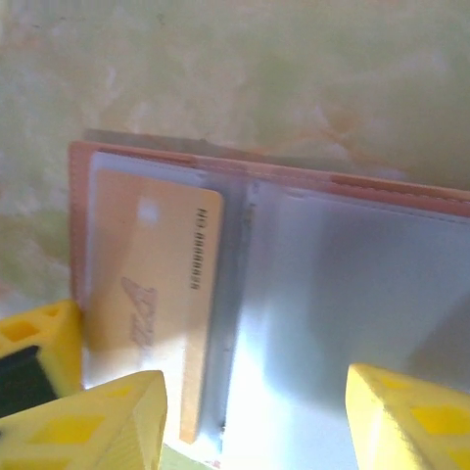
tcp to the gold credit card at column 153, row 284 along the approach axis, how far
Approx. 3.8 cm.

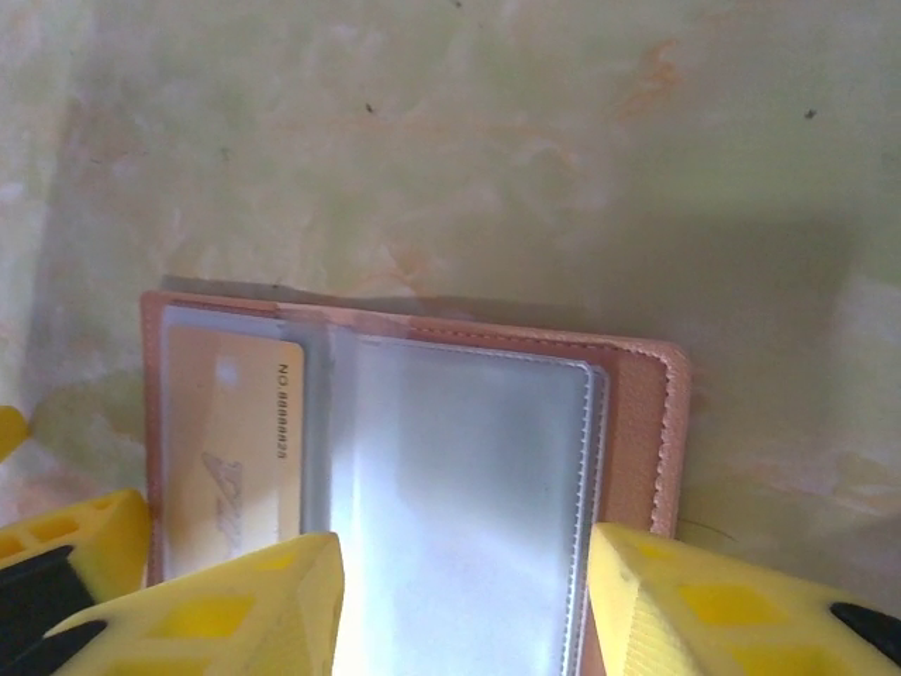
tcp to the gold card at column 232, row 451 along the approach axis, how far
Approx. 5.7 cm.

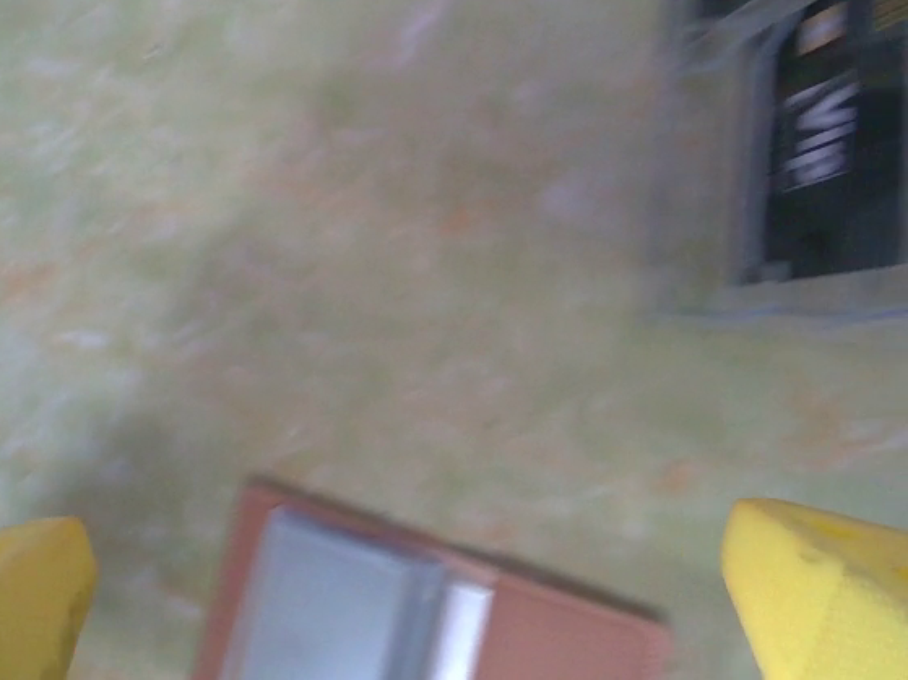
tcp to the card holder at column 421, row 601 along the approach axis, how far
Approx. 8.8 cm.

